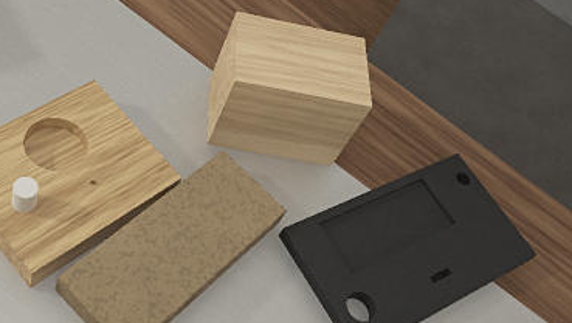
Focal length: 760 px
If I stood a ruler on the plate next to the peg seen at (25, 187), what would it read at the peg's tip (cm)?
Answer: 1.6
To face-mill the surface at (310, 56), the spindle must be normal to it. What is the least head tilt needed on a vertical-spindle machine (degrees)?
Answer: 0
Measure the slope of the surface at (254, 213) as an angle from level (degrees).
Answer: 0
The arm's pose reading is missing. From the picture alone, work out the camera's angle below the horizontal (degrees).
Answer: 51
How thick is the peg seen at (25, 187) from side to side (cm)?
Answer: 1.3
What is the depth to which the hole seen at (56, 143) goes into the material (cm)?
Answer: 1.1
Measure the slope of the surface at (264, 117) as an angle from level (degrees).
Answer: 90
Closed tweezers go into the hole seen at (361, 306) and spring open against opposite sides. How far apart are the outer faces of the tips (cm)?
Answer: 1.9
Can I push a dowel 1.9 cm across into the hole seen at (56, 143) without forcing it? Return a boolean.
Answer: true
